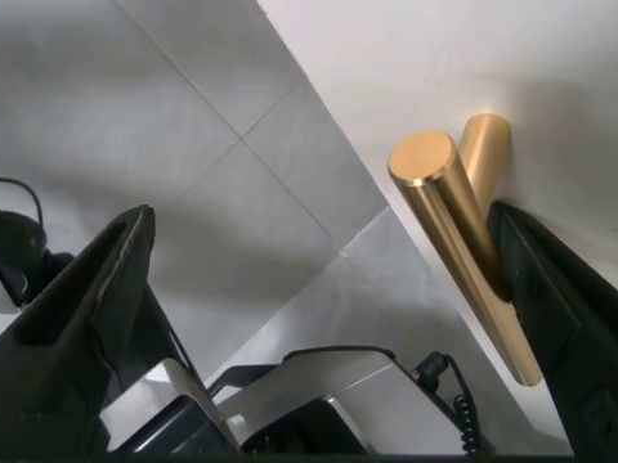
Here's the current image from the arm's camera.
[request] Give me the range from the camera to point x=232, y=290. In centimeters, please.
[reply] Around 86.3 centimeters
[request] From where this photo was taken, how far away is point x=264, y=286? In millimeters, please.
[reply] Around 894 millimeters
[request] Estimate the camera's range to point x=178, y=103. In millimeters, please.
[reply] Around 582 millimeters
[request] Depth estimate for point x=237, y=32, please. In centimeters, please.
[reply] Around 55.4 centimeters
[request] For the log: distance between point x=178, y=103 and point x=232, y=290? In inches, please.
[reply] Around 16.2 inches
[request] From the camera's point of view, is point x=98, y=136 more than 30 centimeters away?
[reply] Yes
